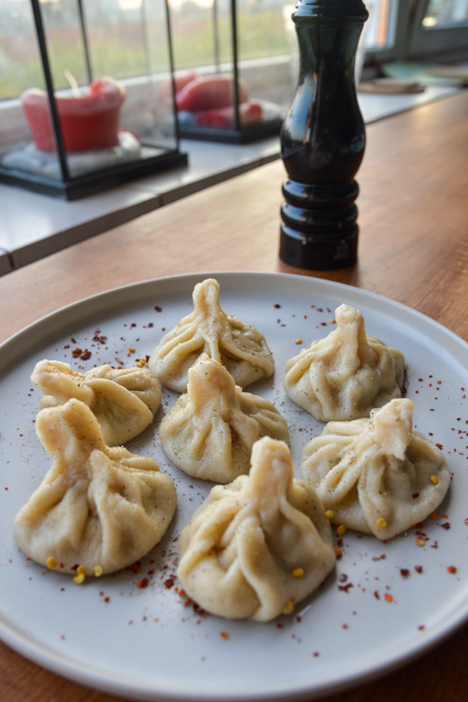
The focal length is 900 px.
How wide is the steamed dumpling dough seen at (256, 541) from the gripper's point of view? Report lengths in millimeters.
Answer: 72 mm.
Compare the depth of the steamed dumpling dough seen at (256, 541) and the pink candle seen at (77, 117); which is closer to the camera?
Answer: The steamed dumpling dough.
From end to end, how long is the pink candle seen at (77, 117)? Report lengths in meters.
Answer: 0.078 m.
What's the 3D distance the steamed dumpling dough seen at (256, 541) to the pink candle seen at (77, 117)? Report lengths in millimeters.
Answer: 503 mm.
